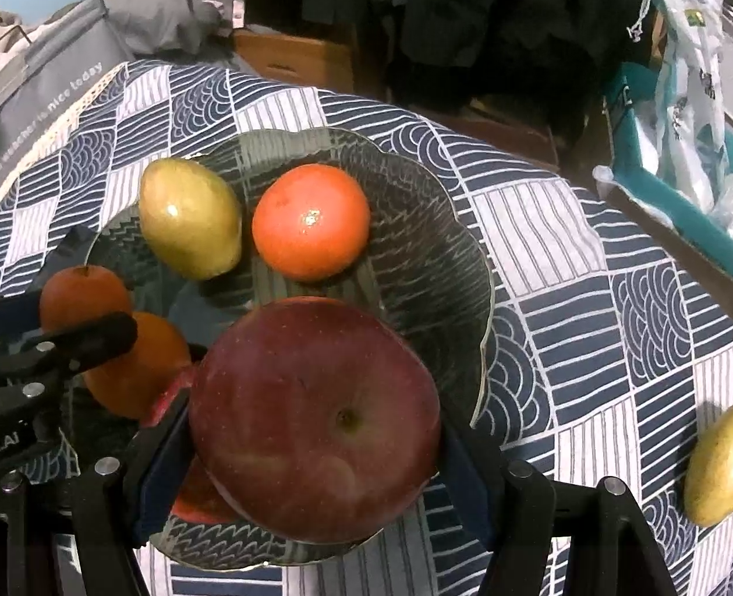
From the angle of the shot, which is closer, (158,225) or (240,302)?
(158,225)

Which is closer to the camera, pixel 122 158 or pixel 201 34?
pixel 122 158

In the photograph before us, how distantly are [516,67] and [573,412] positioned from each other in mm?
501

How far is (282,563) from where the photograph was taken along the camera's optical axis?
10.3cm

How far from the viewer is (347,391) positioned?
0.085 metres

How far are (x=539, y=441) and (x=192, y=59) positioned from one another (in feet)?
2.767

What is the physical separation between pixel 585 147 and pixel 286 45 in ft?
1.995

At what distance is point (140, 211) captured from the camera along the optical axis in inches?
6.95

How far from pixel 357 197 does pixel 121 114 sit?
1.069 feet

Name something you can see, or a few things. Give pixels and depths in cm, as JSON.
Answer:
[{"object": "red apple", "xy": [317, 422], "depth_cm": 8.0}, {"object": "table", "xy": [590, 275], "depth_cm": 18.7}]

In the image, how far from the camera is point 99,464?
2.46 inches

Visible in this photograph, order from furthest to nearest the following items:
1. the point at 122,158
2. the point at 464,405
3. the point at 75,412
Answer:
the point at 122,158, the point at 75,412, the point at 464,405

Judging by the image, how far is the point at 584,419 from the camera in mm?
159

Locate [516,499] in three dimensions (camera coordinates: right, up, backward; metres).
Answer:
(0.035, -0.044, -0.067)

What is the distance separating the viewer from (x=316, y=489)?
7.5 centimetres

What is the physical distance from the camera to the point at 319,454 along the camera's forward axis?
77mm

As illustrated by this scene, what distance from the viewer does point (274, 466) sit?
0.075 meters

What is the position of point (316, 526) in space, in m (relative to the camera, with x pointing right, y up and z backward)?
(-0.011, -0.057, -0.076)
